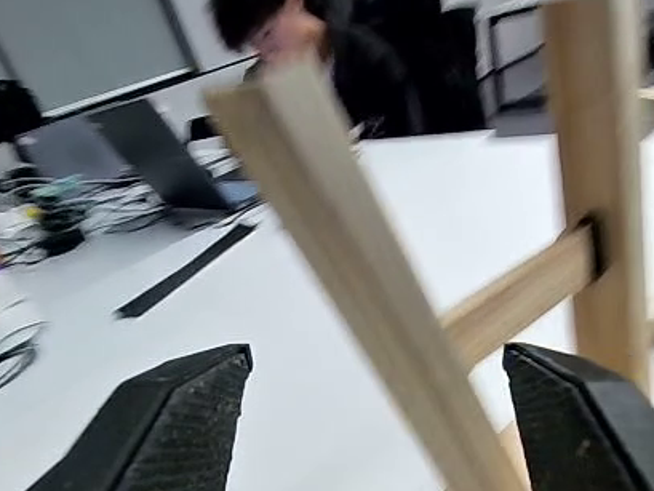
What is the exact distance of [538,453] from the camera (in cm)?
7.7

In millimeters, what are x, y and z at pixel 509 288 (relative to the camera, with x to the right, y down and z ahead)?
(74, 17, 190)

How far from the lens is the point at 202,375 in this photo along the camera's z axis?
79 mm

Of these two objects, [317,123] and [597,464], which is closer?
[597,464]

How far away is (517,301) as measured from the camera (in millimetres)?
193

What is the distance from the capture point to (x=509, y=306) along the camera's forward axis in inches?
7.50

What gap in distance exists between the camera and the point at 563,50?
214mm

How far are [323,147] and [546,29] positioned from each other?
0.477 feet

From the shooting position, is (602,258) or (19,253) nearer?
(602,258)

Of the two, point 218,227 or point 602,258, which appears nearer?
point 602,258

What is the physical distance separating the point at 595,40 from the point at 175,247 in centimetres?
78.6

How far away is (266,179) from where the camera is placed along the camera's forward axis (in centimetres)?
13.7

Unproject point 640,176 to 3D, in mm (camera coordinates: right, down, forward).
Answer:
(139, -30, 213)

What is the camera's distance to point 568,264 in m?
0.210

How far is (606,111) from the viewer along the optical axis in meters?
0.208

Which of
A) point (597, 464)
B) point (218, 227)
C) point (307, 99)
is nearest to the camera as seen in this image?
point (597, 464)

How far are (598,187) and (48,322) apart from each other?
756 millimetres

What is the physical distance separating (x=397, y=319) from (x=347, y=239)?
1.17 inches

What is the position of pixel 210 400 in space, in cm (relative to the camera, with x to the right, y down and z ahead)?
(-2.0, 2.6, 8.0)

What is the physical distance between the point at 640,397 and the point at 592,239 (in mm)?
174

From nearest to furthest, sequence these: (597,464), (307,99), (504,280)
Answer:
(597,464), (307,99), (504,280)

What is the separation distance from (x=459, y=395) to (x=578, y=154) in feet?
0.428

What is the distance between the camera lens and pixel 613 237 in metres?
0.215
